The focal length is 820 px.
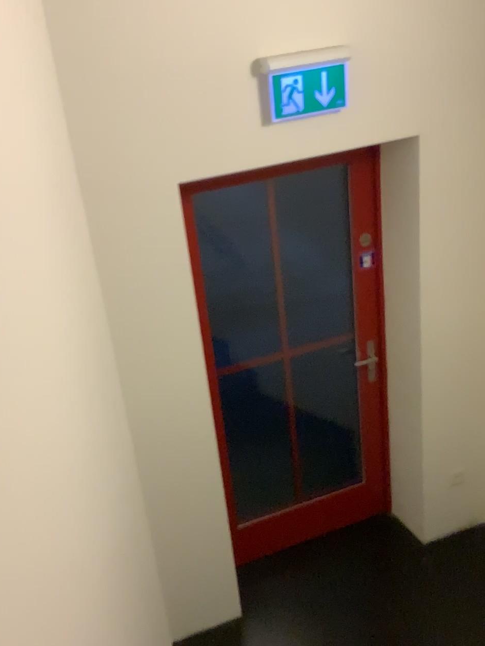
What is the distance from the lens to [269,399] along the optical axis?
424cm

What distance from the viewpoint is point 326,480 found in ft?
15.0

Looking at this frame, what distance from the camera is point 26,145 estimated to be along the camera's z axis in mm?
2315

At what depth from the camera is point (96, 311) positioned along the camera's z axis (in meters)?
2.99

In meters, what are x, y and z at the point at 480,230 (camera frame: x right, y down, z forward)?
(1.04, -0.41, 3.60)

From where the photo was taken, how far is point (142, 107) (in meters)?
2.90

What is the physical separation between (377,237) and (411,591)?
1719mm

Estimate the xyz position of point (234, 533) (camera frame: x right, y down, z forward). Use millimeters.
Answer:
(-40, 1063, 4125)

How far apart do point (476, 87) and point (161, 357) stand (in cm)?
168

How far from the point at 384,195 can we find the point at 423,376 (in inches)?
36.0

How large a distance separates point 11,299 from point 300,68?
1.55 metres

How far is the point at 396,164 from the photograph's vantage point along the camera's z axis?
11.3 feet

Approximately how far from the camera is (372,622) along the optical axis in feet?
12.3

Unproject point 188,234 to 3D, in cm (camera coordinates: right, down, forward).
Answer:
(-20, -33, 314)

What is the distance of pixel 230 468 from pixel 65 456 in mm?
2038

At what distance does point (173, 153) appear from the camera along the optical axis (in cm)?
300

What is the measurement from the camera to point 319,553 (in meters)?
4.27

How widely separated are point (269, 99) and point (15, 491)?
176 cm
